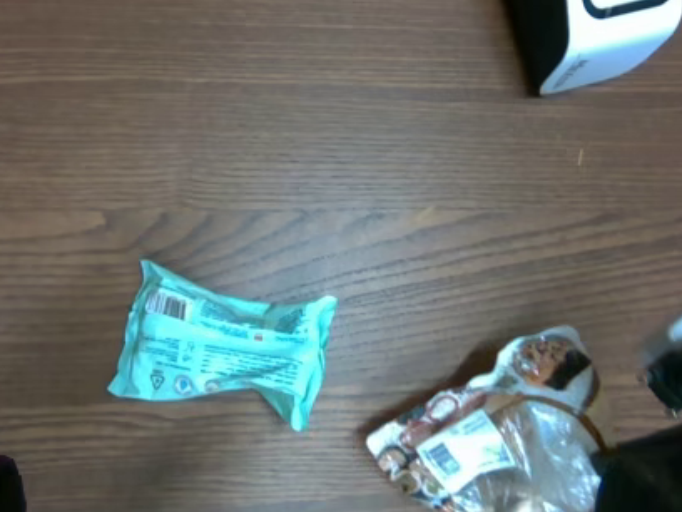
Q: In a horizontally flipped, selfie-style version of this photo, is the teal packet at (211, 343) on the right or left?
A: right
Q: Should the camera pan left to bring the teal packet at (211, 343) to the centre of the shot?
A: yes
